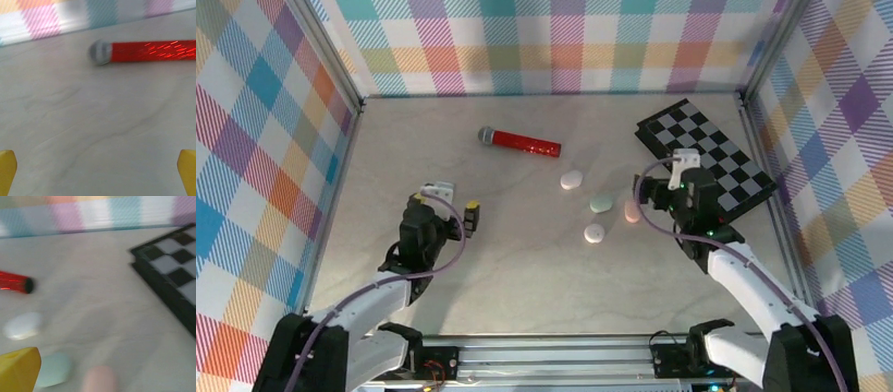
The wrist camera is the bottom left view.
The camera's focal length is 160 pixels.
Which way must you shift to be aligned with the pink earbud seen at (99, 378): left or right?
Looks like left.
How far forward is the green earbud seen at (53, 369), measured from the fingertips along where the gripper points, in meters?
0.088 meters.
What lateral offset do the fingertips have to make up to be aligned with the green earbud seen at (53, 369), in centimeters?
Roughly 9.2 centimeters left.
